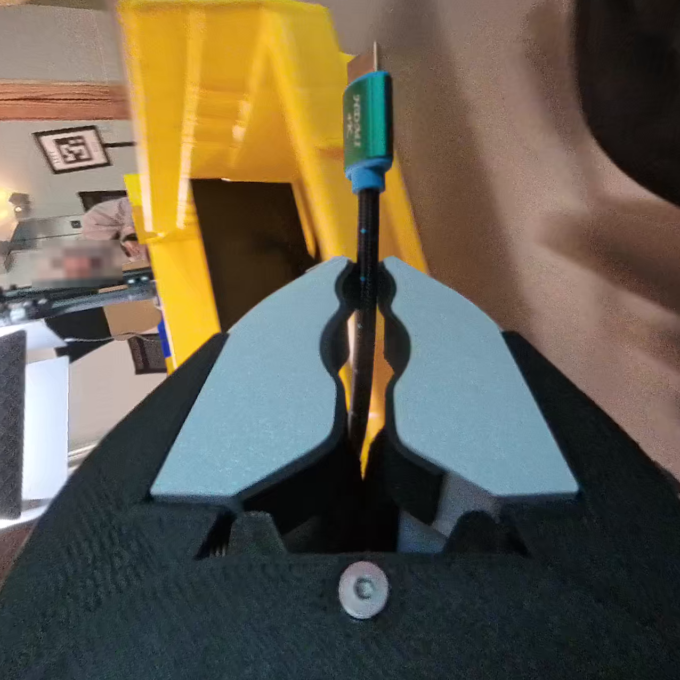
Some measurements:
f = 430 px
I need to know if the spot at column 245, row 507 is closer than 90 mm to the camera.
yes

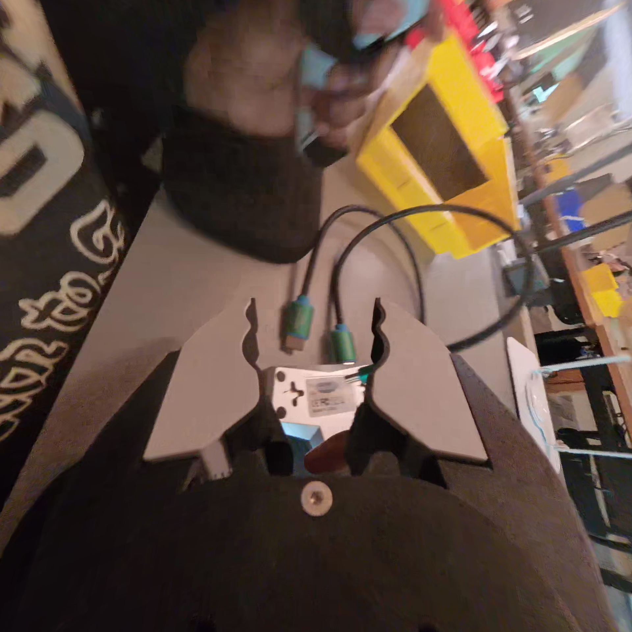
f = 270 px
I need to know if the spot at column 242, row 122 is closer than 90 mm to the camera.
no

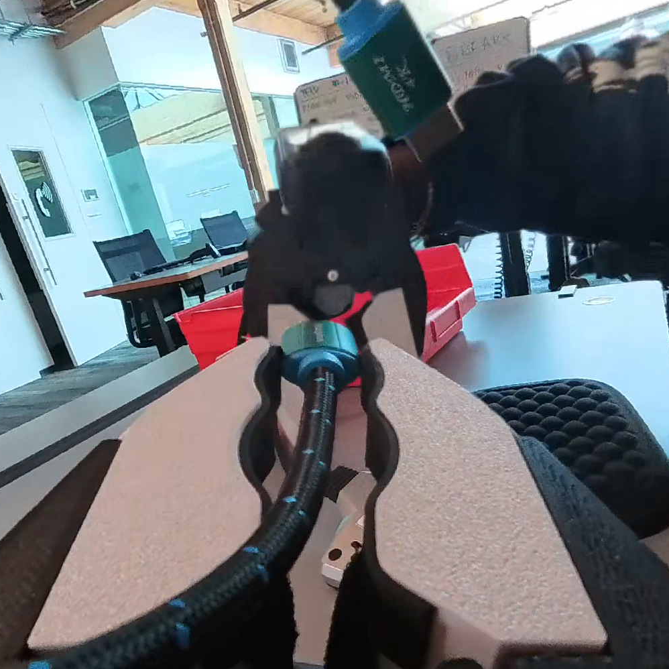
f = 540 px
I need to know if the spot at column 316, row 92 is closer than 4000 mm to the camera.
yes

